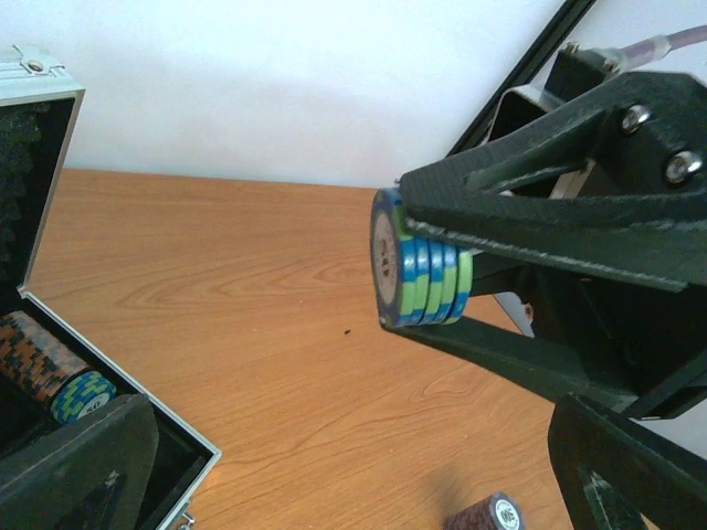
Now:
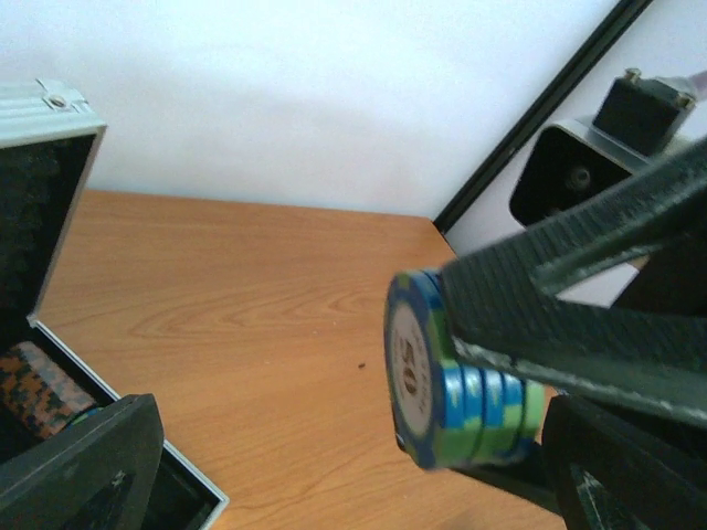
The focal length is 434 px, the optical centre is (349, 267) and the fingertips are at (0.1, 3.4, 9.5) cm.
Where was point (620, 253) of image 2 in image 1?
[535, 171]
